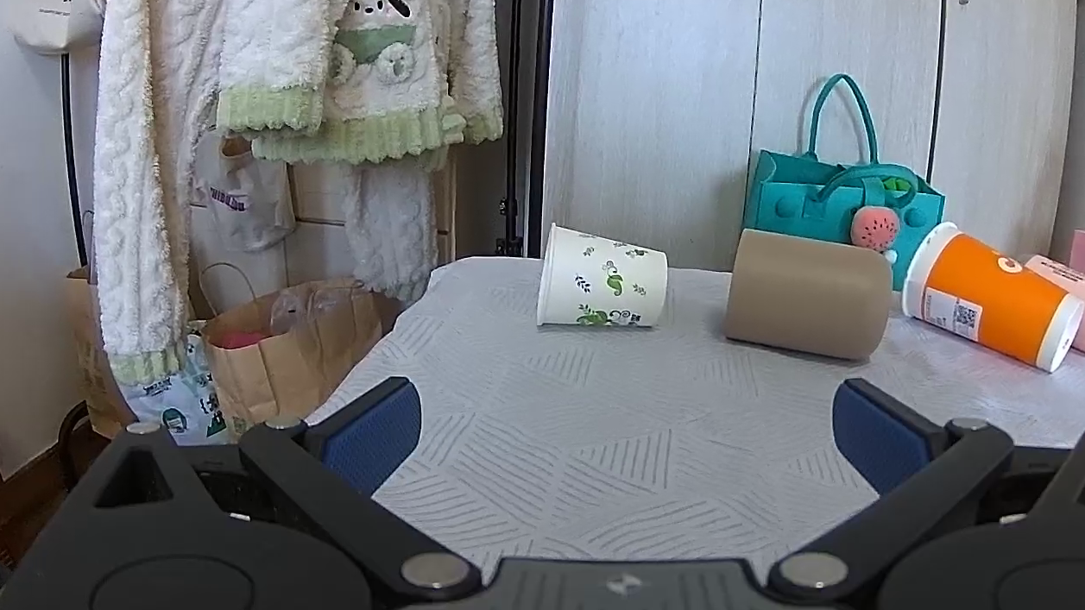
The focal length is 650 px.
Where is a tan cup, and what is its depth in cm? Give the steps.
Location: (801, 294)
Endpoints: (801, 350), (819, 242)
Size in the image = sqrt((819 - 801)**2 + (350 - 242)**2) = 109 px
True size ~ 7.2 cm
Distance from the camera = focal length * true size / size in the image = 650 * 7.2 / 109 = 42.9 cm
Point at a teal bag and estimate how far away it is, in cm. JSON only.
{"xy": [801, 197], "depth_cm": 87.8}
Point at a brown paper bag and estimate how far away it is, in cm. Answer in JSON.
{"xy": [283, 376], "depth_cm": 87.0}
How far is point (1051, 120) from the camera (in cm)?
107.6
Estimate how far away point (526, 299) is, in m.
0.467
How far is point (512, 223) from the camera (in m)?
1.311
